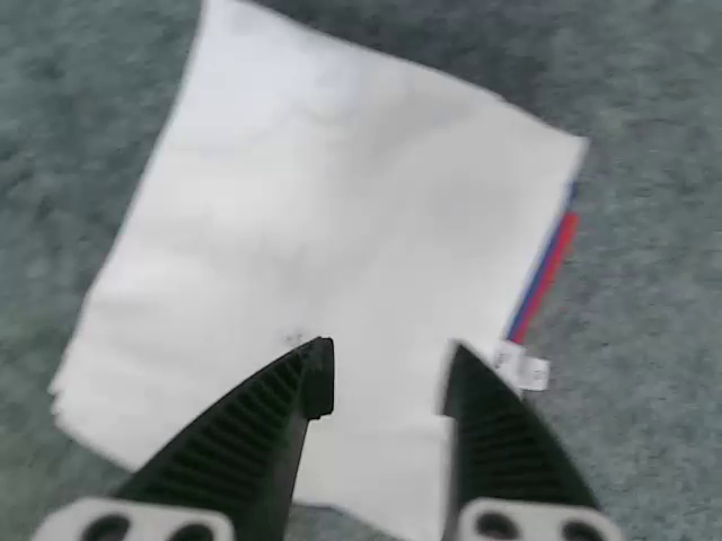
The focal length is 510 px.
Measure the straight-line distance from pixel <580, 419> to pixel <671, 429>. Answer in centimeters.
My estimate is 6.0 cm.
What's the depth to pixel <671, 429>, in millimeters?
298 mm or so.
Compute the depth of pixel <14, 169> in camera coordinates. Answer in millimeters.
Close to 225 mm.
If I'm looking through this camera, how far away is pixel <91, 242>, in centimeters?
It's 23.3 cm away.
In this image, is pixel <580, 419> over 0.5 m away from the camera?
no
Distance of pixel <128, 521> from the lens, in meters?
That's 0.070 m.
